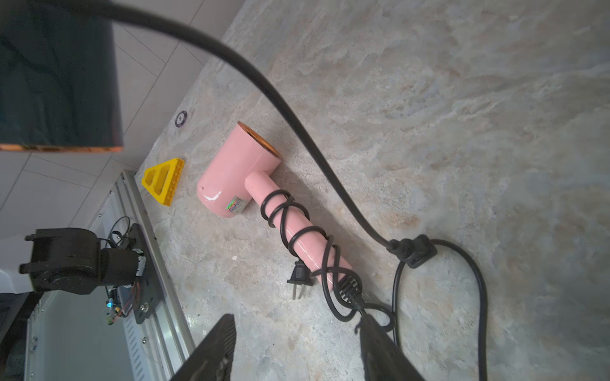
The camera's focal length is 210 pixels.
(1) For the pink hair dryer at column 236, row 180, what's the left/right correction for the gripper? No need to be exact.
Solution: Left: 8cm.
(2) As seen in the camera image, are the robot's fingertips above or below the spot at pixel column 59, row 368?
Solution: Above.
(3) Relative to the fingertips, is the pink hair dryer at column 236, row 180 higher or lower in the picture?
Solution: Higher.
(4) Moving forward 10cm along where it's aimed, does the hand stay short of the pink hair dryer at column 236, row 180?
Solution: Yes.
